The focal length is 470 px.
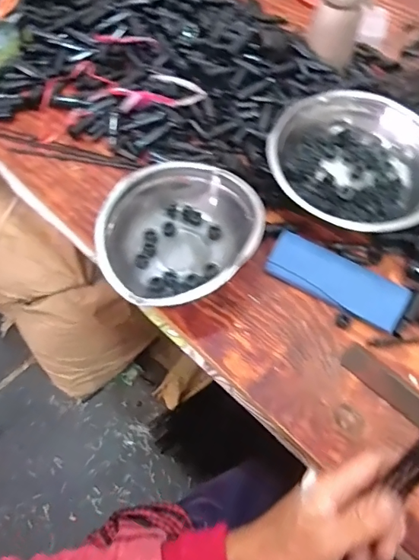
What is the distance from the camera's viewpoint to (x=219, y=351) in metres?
0.539

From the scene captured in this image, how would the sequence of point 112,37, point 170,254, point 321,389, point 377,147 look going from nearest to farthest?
point 321,389, point 170,254, point 377,147, point 112,37

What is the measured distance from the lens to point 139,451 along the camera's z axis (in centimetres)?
120.0

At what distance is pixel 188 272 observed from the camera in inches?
23.24

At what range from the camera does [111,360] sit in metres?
1.221

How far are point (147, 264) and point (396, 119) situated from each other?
36.8 cm

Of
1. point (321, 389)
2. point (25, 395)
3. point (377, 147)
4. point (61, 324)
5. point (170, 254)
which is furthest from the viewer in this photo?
point (25, 395)

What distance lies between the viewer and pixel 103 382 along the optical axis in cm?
126.0

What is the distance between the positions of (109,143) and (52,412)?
80.7cm

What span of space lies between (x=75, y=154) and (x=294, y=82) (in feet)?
1.257

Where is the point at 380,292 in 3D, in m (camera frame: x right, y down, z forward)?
(0.198, 0.014, 0.557)

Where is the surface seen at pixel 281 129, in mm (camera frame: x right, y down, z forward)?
(97, -202, 623)

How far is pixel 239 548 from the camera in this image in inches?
14.11

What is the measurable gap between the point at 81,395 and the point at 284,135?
92.3cm

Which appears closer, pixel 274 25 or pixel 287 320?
pixel 287 320

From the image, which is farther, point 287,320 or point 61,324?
point 61,324

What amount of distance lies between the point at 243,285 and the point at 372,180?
24.5 centimetres

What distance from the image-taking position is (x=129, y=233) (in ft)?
1.940

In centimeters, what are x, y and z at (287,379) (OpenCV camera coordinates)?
(8.5, 10.9, 52.8)

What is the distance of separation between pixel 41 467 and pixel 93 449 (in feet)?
0.431

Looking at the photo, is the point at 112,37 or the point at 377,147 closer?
the point at 377,147

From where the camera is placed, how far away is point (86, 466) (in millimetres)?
1165

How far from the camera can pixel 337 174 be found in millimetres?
658
